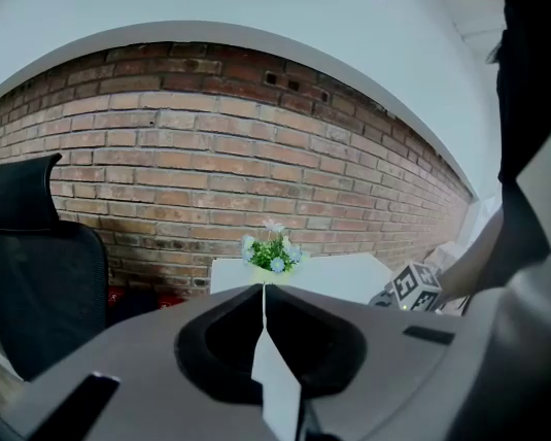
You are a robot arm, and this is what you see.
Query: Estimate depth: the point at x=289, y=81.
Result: ~15 inches
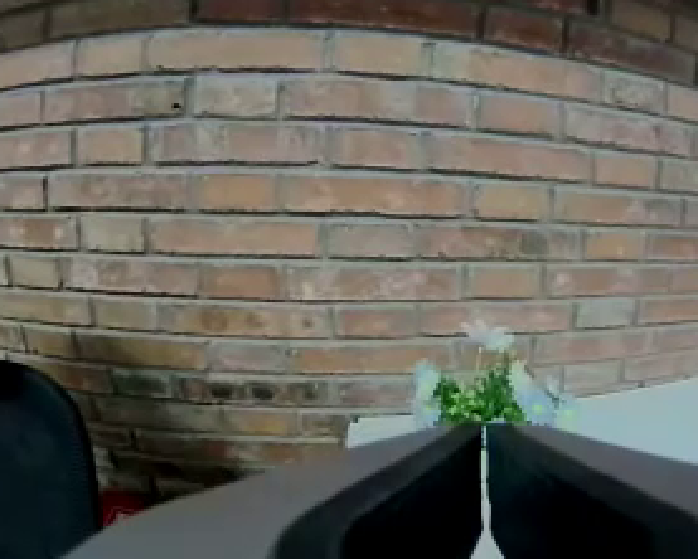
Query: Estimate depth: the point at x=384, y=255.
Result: ~20 inches
